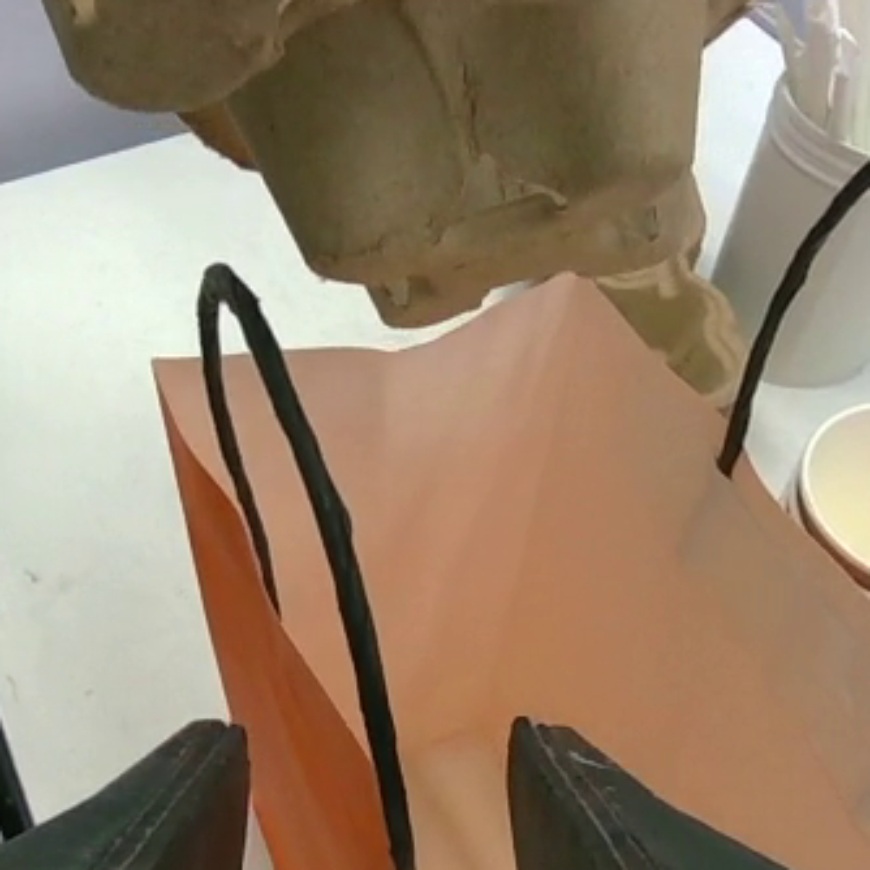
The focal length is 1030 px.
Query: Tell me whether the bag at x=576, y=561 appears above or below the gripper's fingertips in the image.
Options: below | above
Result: above
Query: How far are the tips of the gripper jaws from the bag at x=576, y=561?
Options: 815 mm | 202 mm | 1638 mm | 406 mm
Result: 202 mm
